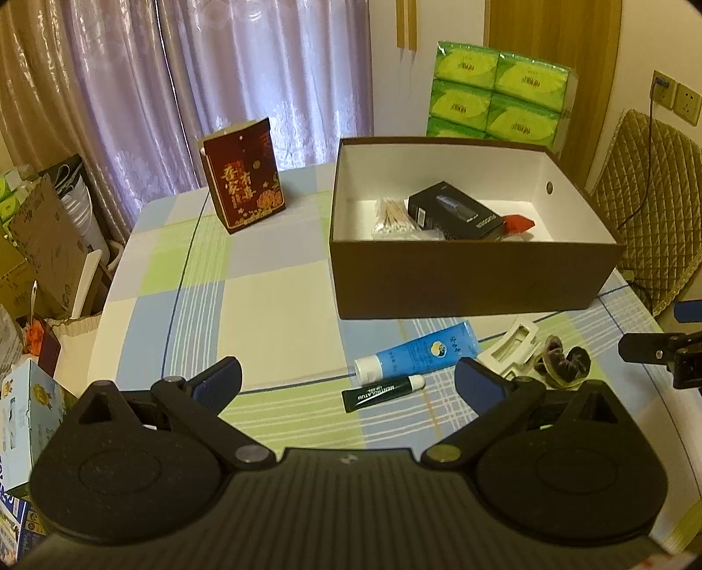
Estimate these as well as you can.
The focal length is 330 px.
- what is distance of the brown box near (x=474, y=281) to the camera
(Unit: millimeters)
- ~324 millimeters
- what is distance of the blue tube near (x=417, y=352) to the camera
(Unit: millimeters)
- ~329 millimeters
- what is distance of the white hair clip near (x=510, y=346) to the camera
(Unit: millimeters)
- ~318 millimeters
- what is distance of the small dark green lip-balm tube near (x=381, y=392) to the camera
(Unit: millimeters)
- ~310 millimeters
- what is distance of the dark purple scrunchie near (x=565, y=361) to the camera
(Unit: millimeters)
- ~279 millimeters
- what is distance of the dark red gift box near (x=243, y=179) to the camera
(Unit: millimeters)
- ~444 millimeters
